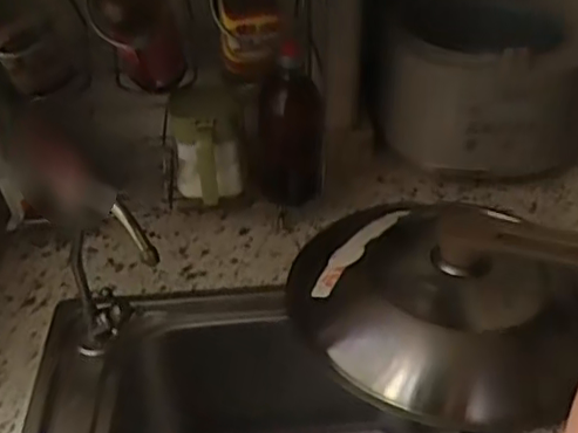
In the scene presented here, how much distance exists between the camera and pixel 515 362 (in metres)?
0.599

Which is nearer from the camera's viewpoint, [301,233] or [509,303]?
[509,303]

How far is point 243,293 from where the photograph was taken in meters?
0.715

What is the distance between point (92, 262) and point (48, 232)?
0.198 feet

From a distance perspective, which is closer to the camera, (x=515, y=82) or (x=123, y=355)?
(x=123, y=355)

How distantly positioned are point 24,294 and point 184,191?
195 mm

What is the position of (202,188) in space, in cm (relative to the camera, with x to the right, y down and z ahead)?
(-9.2, -2.9, 76.3)

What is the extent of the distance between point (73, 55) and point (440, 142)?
411 millimetres

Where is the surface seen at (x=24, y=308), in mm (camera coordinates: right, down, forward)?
(-262, 91, 713)

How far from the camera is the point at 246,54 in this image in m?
0.681

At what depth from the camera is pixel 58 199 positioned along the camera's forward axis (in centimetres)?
77.9

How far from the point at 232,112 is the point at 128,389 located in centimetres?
31.2

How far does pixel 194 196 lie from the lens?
2.550 feet

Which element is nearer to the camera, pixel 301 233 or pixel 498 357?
pixel 498 357

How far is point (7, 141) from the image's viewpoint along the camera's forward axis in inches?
28.89

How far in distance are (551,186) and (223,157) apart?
0.392m

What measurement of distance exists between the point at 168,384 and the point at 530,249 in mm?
372

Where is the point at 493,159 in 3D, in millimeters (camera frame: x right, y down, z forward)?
(237, -66, 833)

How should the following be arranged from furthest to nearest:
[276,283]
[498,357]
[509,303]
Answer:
[276,283] > [509,303] > [498,357]

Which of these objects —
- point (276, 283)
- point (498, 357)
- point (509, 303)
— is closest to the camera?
point (498, 357)

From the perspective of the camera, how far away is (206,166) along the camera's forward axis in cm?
74.2

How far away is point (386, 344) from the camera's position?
64.7 cm

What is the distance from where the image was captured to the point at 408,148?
86.0 cm
